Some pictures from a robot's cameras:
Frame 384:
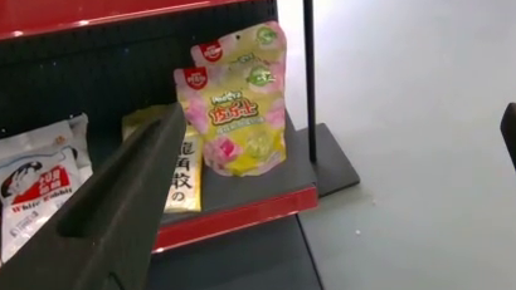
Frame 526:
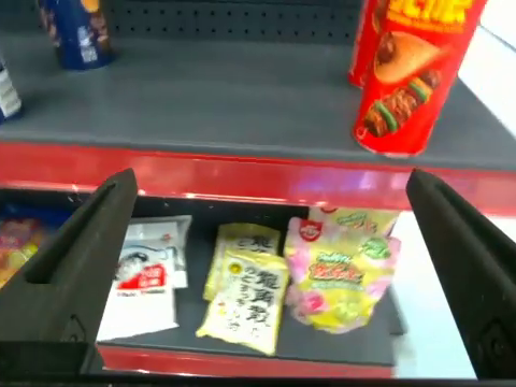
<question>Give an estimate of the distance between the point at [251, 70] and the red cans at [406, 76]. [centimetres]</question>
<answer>23.0 cm.</answer>
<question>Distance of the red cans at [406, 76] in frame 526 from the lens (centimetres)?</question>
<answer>26.3 cm.</answer>
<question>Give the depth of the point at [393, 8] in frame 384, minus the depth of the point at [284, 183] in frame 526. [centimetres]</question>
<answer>189.4 cm.</answer>
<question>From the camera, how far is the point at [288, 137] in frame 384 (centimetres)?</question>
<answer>84.9 cm.</answer>
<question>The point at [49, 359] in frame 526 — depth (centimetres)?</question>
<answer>6.1 cm.</answer>
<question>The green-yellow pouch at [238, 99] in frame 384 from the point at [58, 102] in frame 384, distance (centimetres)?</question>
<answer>39.3 cm.</answer>
